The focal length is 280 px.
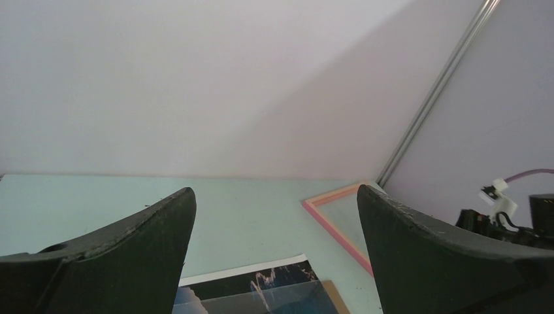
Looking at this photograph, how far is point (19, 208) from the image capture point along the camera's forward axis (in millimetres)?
539

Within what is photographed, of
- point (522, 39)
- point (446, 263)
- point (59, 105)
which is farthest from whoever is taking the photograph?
point (522, 39)

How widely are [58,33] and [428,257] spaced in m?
0.644

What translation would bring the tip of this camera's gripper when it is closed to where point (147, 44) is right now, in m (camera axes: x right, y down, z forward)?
(-0.255, -0.242, 0.399)

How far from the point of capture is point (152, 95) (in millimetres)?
610

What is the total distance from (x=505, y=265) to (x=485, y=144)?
0.950 metres

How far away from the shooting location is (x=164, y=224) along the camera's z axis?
110 mm

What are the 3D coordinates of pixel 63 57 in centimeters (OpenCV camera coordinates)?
(-39.6, -18.5, 51.2)

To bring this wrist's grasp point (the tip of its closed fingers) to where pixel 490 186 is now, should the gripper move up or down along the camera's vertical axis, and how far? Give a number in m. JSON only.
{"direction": "down", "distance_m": 0.034}

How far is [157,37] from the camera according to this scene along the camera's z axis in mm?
547

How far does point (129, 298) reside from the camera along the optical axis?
84 millimetres

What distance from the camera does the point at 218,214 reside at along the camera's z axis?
690mm

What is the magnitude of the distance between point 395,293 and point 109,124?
669 mm

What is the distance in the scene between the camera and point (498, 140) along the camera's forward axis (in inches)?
31.04

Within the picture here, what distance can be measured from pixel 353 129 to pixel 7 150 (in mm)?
867

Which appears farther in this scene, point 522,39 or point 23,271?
point 522,39

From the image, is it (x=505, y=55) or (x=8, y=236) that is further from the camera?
(x=505, y=55)

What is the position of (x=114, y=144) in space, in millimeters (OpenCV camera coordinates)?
(-379, -31, 642)

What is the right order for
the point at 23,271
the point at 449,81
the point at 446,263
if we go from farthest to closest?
the point at 449,81, the point at 446,263, the point at 23,271

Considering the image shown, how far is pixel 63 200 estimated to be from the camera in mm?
584

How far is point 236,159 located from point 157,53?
0.342 m

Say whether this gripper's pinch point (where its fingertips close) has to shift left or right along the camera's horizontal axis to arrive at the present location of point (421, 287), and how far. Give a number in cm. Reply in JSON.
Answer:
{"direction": "right", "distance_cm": 4.4}

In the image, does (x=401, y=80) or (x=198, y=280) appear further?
(x=401, y=80)

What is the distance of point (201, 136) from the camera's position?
713 mm

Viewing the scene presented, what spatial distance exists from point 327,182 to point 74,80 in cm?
76.1

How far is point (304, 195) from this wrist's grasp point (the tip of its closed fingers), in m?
0.737

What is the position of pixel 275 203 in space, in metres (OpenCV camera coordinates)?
(-0.009, 0.128, 0.794)
